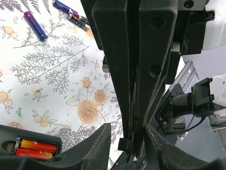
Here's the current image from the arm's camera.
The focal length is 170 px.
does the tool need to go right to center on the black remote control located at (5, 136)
No

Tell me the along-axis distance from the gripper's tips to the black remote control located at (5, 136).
1.6 centimeters

